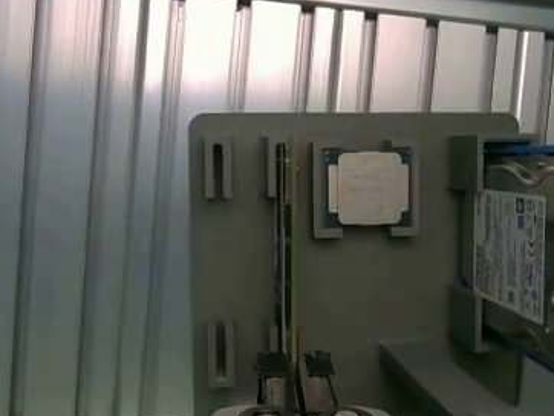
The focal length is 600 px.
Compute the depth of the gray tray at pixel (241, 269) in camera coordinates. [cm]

The camera is 36.6 centimetres from the gray tray at pixel (241, 269).

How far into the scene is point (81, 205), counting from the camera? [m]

It's about 0.361 metres away.

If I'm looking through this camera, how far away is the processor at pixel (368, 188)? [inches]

Somewhere near 14.2 inches.

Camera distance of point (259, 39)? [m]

Close to 0.367 metres.

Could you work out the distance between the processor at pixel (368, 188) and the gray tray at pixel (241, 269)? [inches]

Estimated: 3.6 inches.

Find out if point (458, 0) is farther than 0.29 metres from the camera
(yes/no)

Yes.

